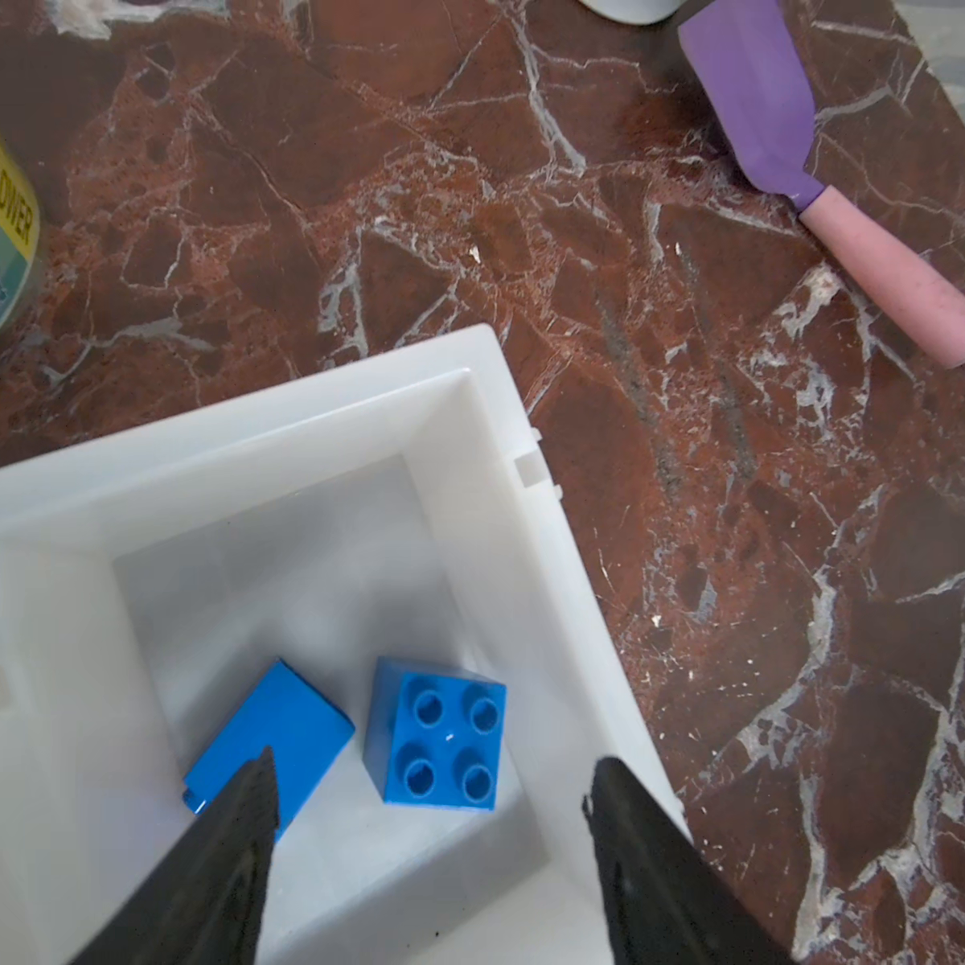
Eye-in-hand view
How far should you strafe to line up with the smooth white plastic bin seen at (x=207, y=427) (inches)? Tell me briefly. -> Should be 1.8 in to the left.
Please report the up or down distance, in the wrist camera image, between the gripper's pointing line and the smooth white plastic bin seen at (x=207, y=427). Report lengths in inches. Tell me briefly. -> It's 1.9 in up.
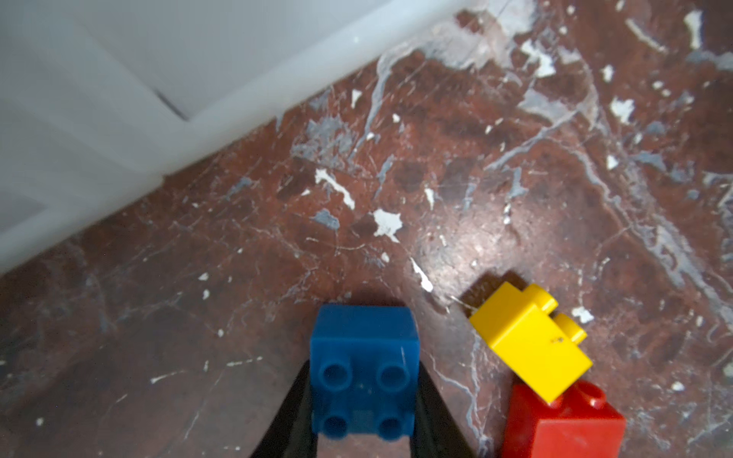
How far should you strafe to line up with the yellow brick seen at (x=529, y=340) (inches)? Tell me briefly. -> Should be 2.0 in to the right.
Please report the up or down distance, in the wrist camera image, between the gripper's pointing line and the yellow brick seen at (x=529, y=340). Report lengths in inches. Tell me briefly. -> It's 0.9 in up.
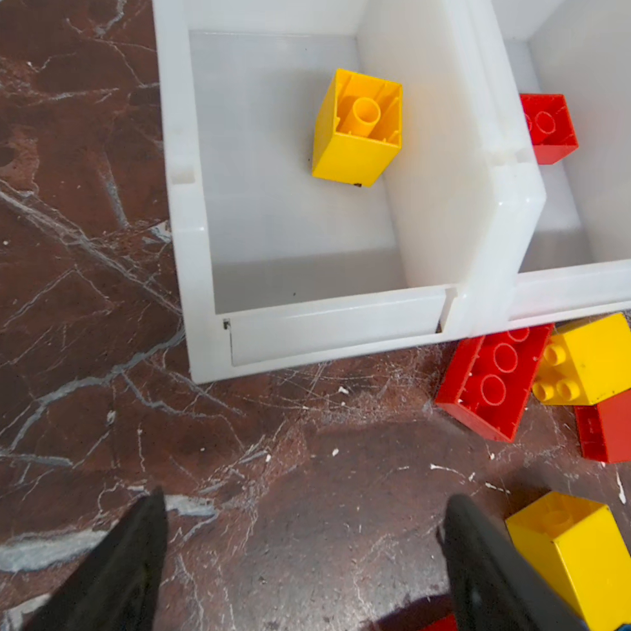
How far should you strafe to line up with the loose yellow block seen at (x=573, y=558) (inches)? Tell me briefly. -> Should be 4.3 in to the right.
Please report the up or down distance, in the wrist camera image, between the gripper's pointing line and the loose yellow block seen at (x=573, y=558). Report lengths in inches. Tell me briefly. -> It's 3.5 in down.
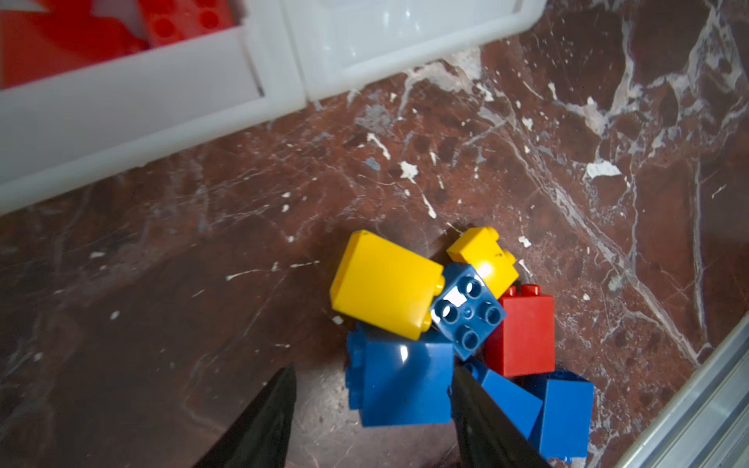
How far should you strafe to line up with the small yellow brick seen at (x=483, y=256) (inches)? Tell me briefly. -> Should be 2.3 in to the right.
Please report the up or down distance, in the wrist camera image, between the gripper's pointing line and the big yellow brick seen at (x=385, y=288). Report lengths in inches. Tell me briefly. -> It's 0.8 in up.
